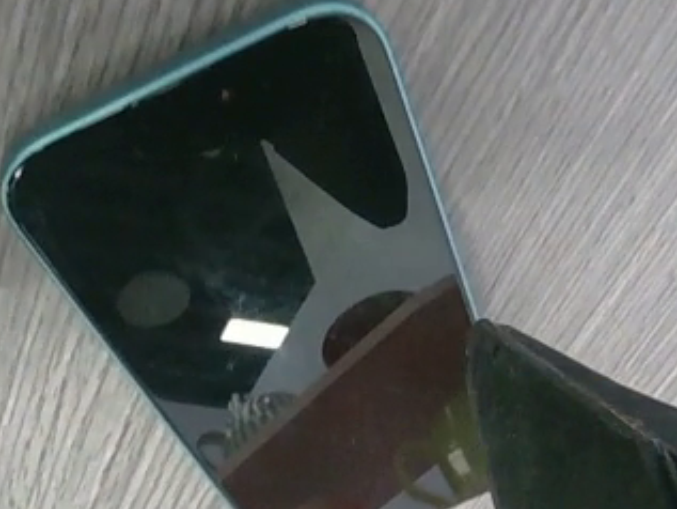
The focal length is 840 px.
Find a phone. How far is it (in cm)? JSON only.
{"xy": [235, 212], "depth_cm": 15.5}
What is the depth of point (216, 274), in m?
0.16
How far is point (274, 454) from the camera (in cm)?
19.5
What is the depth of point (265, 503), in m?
0.20
